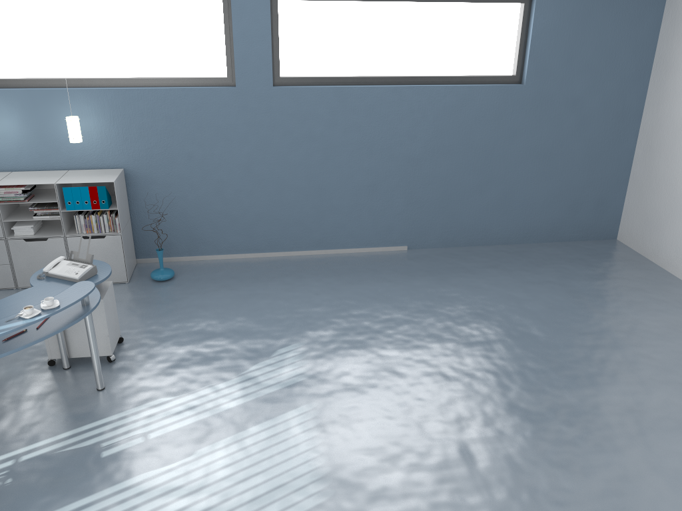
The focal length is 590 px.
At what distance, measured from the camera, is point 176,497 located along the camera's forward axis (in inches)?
145

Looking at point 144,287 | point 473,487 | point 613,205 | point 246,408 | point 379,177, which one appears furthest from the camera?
point 613,205

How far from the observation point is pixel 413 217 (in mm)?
7283

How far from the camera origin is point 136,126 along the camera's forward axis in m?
6.38

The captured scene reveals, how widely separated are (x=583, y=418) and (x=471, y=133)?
371 centimetres

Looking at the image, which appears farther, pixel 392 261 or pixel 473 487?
pixel 392 261

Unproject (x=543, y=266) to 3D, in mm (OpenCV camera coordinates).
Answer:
(2403, 130, 7000)

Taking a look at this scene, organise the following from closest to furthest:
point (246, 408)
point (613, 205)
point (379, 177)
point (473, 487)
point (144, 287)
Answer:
point (473, 487) < point (246, 408) < point (144, 287) < point (379, 177) < point (613, 205)

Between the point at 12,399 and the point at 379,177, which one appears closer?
the point at 12,399

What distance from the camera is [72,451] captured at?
4037mm

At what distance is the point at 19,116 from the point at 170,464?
4.24 metres

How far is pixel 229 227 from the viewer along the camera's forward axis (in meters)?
6.98

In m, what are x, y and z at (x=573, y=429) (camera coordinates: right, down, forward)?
(1.69, 1.27, 4.30)

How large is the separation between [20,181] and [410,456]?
15.4 feet

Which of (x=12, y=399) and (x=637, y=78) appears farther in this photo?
(x=637, y=78)

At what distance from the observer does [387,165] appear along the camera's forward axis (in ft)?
22.9

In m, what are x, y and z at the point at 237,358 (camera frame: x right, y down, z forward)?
(-0.90, 0.90, 5.11)

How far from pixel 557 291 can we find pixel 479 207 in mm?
1512

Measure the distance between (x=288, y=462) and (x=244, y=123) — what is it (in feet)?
12.8

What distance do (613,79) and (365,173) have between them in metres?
3.14

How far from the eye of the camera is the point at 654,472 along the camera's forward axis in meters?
3.91

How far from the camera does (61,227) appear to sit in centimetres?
639

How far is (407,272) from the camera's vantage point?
22.3 feet
